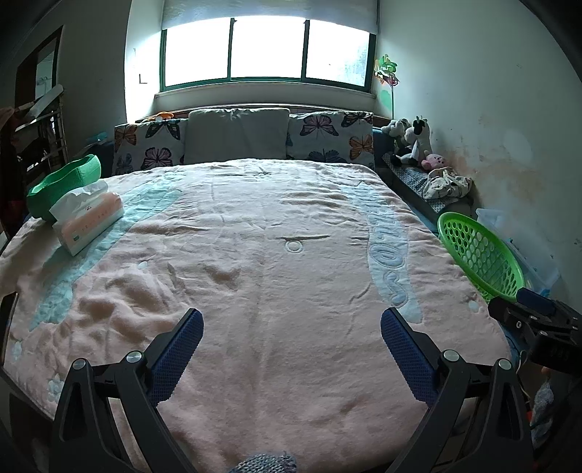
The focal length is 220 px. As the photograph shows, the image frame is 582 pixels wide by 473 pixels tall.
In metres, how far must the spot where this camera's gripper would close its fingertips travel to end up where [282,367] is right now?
0.092

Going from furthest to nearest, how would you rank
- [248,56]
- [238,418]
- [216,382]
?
[248,56] → [216,382] → [238,418]

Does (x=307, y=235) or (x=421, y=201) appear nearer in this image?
(x=307, y=235)

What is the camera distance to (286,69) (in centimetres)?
159.6

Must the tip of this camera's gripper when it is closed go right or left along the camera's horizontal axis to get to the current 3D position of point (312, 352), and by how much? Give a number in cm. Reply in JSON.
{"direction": "right", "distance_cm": 2.2}

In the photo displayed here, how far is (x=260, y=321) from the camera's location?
0.724 feet

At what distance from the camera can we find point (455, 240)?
46.2 centimetres

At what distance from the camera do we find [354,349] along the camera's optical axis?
200 mm

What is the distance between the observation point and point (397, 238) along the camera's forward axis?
35.7 cm

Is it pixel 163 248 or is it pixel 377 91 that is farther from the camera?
pixel 377 91

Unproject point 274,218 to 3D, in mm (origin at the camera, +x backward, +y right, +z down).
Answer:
(-375, -25, -49)

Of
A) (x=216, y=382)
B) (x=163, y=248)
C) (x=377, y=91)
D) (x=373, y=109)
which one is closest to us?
(x=216, y=382)

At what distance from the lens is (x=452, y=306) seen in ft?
0.786

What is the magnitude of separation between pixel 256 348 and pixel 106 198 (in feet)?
1.334

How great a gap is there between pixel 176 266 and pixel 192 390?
16.9 cm

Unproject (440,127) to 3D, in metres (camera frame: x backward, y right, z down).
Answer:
(-1.026, 0.955, -0.759)

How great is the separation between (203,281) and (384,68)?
1693mm

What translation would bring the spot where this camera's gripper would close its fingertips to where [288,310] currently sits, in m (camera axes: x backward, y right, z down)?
(-0.105, -0.001, 0.033)

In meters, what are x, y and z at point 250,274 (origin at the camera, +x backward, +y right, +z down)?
(-0.272, -0.048, 0.033)

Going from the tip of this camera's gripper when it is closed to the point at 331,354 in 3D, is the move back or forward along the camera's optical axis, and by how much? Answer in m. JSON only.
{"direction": "forward", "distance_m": 0.065}

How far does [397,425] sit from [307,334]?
0.132 m

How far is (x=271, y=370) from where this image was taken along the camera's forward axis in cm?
18.0

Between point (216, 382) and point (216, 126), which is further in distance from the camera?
point (216, 126)

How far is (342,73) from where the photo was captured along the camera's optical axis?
5.405 ft

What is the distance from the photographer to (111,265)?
10.43 inches

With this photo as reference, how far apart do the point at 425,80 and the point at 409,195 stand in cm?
89.1

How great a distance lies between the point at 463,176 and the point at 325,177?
3.281 feet
